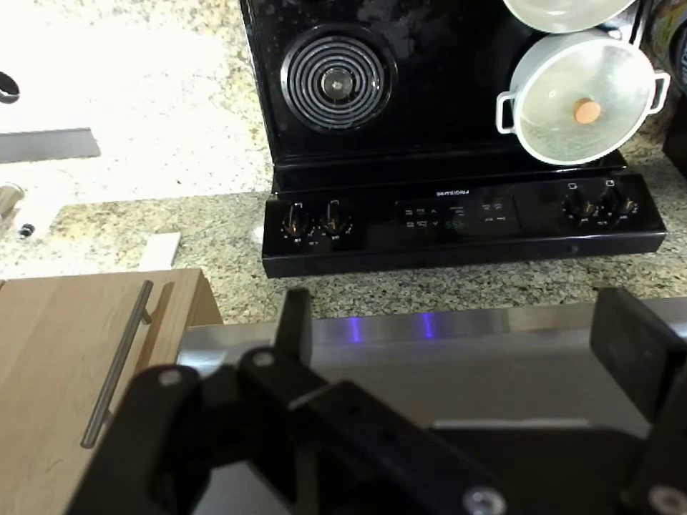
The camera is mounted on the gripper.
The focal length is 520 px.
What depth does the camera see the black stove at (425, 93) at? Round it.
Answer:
It's about 105 centimeters away.
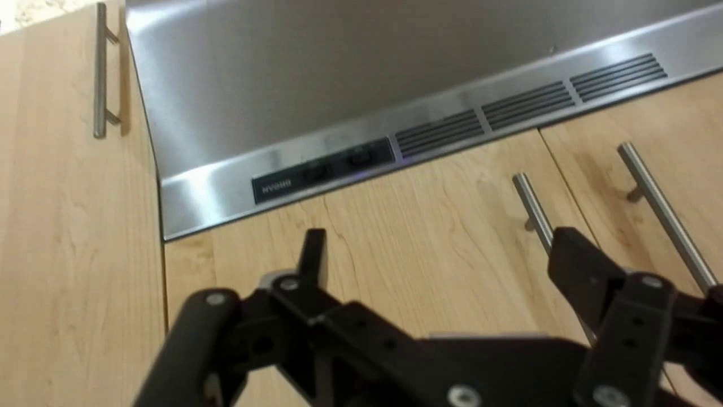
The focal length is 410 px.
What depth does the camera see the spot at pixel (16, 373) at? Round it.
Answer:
It's about 36 centimeters away.
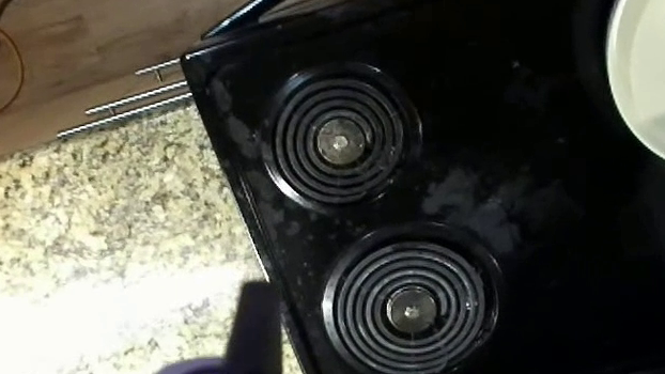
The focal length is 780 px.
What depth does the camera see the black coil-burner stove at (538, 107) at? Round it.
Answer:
It's about 89 centimeters away.
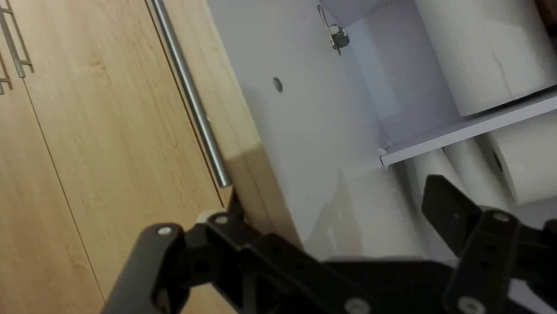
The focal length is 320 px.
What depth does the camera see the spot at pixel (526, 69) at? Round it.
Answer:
It's about 50 centimeters away.
